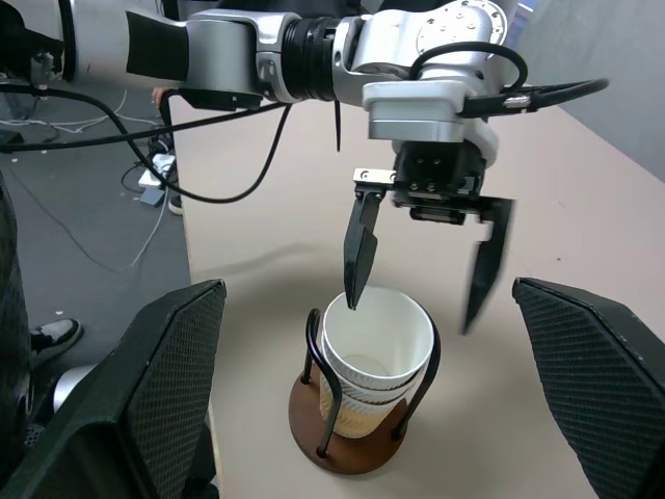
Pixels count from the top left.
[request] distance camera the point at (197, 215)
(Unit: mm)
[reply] 503
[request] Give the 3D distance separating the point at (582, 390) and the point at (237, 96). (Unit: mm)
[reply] 316
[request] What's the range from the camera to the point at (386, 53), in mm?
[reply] 267
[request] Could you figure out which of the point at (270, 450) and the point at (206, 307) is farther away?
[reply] point at (270, 450)
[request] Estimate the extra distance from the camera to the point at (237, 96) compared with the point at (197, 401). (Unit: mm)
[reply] 247
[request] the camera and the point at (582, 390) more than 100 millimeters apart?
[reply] Nope.
